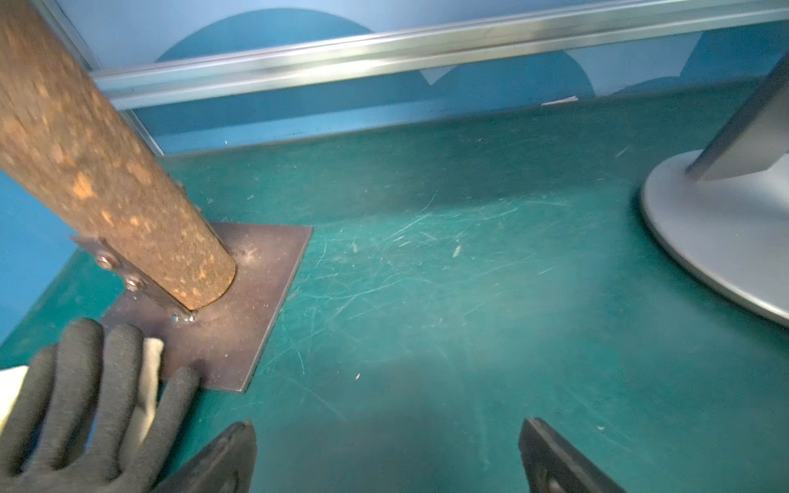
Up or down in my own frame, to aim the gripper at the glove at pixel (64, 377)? down
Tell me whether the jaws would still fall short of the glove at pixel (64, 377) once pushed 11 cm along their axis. No.
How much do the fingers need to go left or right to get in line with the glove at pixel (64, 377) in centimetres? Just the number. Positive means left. +18.1
